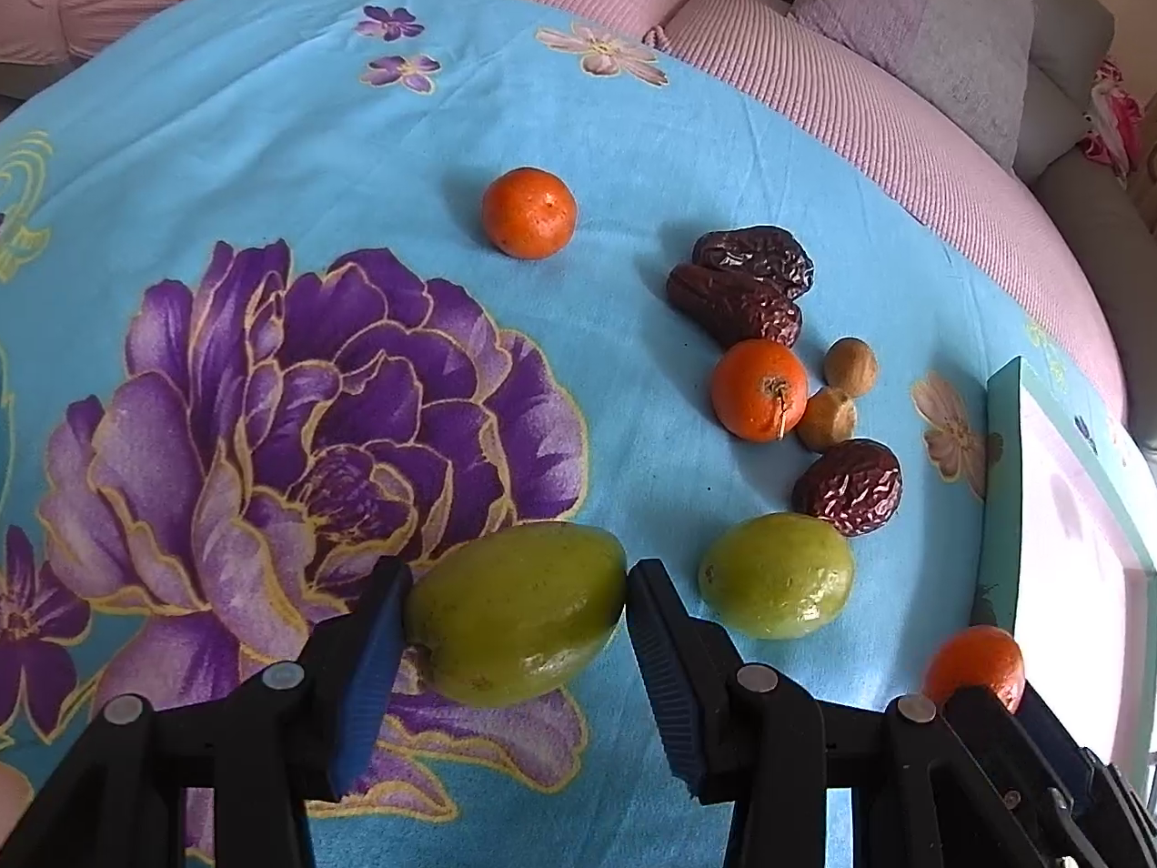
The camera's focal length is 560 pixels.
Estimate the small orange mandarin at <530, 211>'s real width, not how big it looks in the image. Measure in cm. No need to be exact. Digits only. 4
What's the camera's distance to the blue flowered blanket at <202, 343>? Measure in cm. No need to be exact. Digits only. 16
